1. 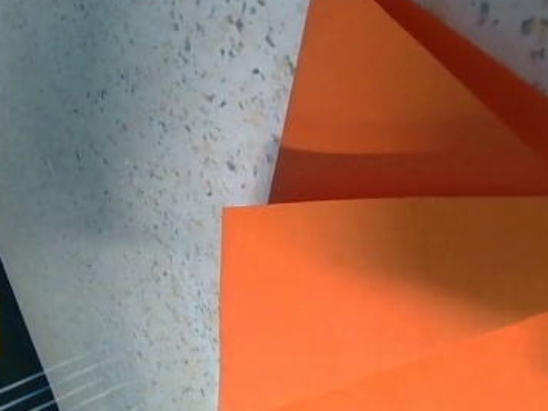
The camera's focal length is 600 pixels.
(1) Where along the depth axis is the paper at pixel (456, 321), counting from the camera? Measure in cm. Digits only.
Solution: 10.4
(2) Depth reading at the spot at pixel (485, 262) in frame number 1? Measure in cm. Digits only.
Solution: 9.6
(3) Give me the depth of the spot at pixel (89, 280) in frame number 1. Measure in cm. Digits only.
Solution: 35.5
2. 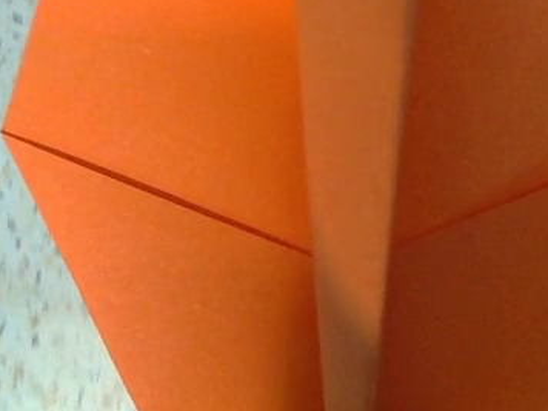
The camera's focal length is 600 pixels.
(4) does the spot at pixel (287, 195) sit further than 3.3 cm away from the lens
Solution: Yes.
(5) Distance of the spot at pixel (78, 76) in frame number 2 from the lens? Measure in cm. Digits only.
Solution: 8.5
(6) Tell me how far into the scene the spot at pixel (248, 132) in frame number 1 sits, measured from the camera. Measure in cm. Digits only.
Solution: 15.9
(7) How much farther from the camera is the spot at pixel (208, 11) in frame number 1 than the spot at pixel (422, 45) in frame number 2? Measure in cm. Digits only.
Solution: 8.1
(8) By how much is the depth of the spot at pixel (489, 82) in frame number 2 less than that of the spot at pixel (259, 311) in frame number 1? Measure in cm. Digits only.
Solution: 7.9
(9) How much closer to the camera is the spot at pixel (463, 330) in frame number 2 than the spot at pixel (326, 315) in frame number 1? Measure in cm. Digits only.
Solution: 5.1
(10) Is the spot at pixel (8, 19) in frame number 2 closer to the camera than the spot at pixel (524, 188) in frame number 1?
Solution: No.
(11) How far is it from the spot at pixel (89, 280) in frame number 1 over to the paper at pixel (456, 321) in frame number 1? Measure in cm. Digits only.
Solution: 28.6
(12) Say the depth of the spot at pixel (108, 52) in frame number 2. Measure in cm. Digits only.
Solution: 8.4
